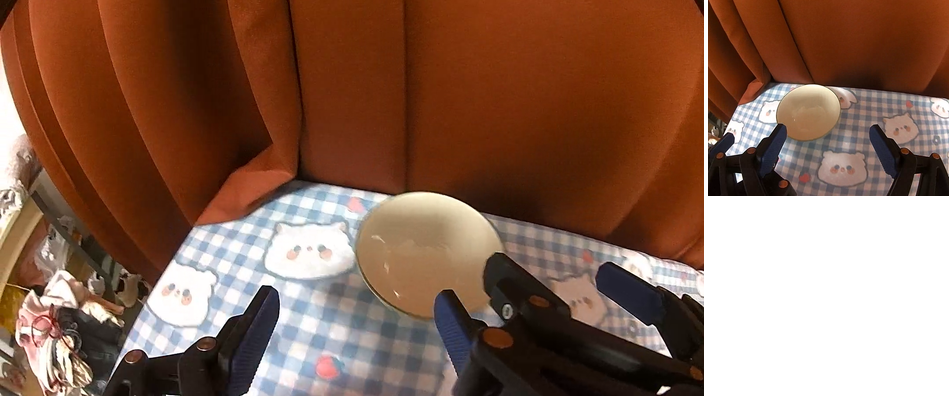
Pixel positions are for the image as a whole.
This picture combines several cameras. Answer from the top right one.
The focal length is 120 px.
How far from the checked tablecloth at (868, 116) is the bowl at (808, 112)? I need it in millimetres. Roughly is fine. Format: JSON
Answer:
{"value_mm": 140}
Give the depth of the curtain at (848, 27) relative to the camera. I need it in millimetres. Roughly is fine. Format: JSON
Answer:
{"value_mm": 189}
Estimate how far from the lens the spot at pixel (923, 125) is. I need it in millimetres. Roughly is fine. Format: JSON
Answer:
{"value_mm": 240}
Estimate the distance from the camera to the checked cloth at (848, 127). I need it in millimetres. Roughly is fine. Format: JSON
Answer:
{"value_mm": 269}
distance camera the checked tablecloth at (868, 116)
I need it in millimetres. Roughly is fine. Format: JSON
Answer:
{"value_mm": 280}
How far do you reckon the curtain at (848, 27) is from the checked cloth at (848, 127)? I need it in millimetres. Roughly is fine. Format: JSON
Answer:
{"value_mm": 210}
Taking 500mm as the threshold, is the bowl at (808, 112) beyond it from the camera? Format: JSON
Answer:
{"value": false}
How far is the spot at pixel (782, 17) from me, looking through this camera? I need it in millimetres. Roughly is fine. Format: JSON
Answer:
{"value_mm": 176}
